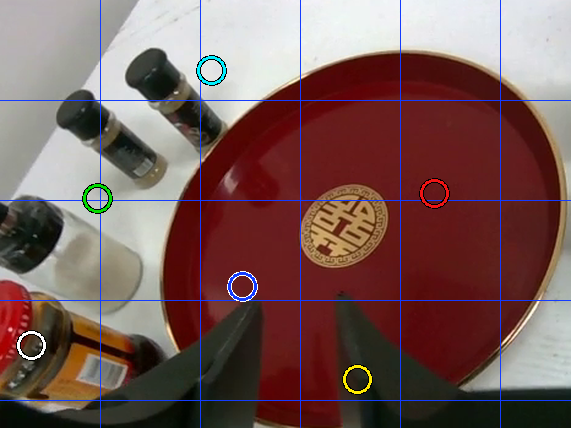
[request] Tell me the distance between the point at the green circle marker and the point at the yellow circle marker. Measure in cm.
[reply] 50.7
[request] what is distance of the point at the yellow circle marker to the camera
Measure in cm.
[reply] 8.1
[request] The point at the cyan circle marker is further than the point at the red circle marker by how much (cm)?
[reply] 22.0
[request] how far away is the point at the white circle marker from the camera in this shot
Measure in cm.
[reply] 27.4
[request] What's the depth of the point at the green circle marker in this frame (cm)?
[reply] 53.7
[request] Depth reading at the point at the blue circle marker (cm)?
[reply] 37.6
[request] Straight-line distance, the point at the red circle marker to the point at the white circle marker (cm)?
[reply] 27.2
